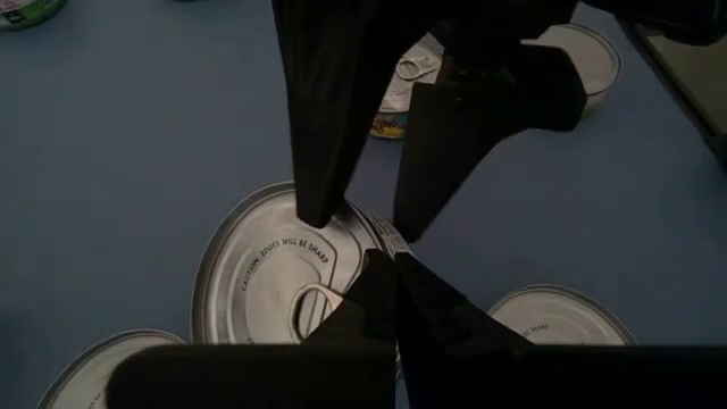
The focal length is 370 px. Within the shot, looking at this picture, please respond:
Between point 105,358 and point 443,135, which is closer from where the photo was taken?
point 443,135

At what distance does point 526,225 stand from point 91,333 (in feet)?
0.937

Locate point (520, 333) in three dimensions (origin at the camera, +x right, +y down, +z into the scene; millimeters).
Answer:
(81, 66, 192)

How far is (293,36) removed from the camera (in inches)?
4.10

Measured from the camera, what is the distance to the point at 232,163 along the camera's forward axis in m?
0.279

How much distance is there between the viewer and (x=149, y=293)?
9.13 inches

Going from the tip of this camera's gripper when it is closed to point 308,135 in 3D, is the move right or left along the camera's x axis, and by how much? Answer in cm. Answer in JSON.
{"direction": "left", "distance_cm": 2.7}

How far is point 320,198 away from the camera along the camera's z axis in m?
0.112

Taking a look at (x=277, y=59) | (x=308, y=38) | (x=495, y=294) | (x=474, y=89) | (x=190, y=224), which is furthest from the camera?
(x=277, y=59)

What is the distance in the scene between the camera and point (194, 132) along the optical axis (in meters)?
0.293

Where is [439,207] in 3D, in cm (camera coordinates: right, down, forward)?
(3.0, 0.0, 15.4)

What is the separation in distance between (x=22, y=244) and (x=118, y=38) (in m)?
0.212

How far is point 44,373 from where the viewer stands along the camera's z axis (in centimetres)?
21.0

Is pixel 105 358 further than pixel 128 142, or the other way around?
pixel 128 142

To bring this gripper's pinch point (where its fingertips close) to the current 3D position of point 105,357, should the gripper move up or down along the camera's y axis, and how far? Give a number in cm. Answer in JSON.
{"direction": "down", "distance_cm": 5.7}

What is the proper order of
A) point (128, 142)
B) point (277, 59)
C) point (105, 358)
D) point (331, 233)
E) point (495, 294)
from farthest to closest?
point (277, 59)
point (128, 142)
point (495, 294)
point (105, 358)
point (331, 233)

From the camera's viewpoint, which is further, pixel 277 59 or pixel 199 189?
pixel 277 59

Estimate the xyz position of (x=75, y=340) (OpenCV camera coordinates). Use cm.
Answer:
(-17.5, 8.0, 21.9)

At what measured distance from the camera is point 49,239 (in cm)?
25.0

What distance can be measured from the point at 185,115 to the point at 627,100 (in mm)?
368

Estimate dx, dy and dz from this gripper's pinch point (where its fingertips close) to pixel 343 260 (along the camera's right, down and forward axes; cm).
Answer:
(-1.8, -0.1, 1.6)

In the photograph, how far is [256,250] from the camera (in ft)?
0.455

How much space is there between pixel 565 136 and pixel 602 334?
0.524ft

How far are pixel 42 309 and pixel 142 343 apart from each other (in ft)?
0.308

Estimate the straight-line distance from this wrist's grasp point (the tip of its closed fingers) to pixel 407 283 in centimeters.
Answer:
2.6

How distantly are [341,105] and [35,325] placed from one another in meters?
0.252

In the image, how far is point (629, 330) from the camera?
21.9 centimetres
